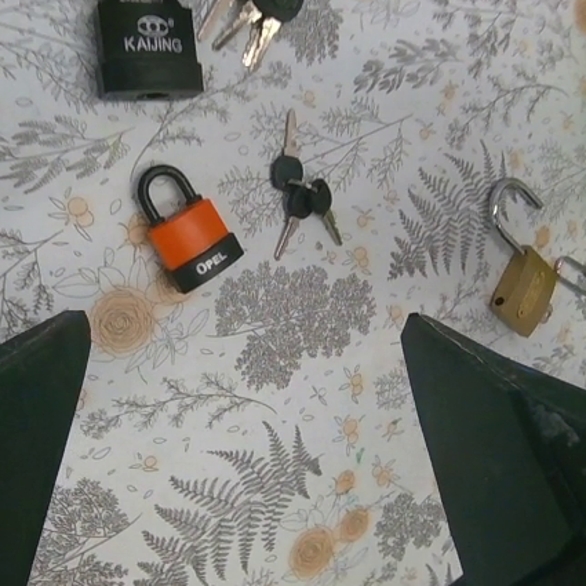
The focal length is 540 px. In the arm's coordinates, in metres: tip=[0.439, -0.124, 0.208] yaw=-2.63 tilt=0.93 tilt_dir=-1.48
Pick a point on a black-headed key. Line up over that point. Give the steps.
Black-headed key: pixel (321, 196)
Where the gripper would land: (96, 274)
Offset right in the picture: about 0.146 m
Offset up in the picture: about 0.050 m
Picture right, in the arm's axes = (cos(yaw), sin(yaw)) = (cos(-2.63), sin(-2.63)) = (-0.872, -0.490)
Picture up, in the arm's axes = (-sin(yaw), cos(yaw)) = (0.490, -0.872)
Move = offset right * picture right + offset up * picture up = 0.146 * (-0.872, -0.490) + 0.050 * (0.490, -0.872) = (-0.103, -0.115) m
New position = tip + move = (0.439, -0.124) + (-0.103, -0.115) = (0.336, -0.239) m
Length of the move = sqrt((-0.103)^2 + (-0.115)^2) = 0.154 m
Lined up to begin with (within 0.02 m)? 0.154 >= 0.02, so no
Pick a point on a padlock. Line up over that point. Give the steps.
Padlock: pixel (144, 37)
Where the gripper would land: (96, 274)
Offset right in the picture: about 0.019 m
Offset up in the picture: about 0.127 m
Picture right, in the arm's axes = (cos(yaw), sin(yaw)) = (cos(-2.63), sin(-2.63)) = (-0.872, -0.490)
Picture up, in the arm's axes = (-sin(yaw), cos(yaw)) = (0.490, -0.872)
Move = offset right * picture right + offset up * picture up = 0.019 * (-0.872, -0.490) + 0.127 * (0.490, -0.872) = (0.046, -0.120) m
New position = tip + move = (0.439, -0.124) + (0.046, -0.120) = (0.485, -0.244) m
Length of the move = sqrt(0.046^2 + (-0.120)^2) = 0.129 m
Lined up to begin with (within 0.02 m)? 0.129 >= 0.02, so no
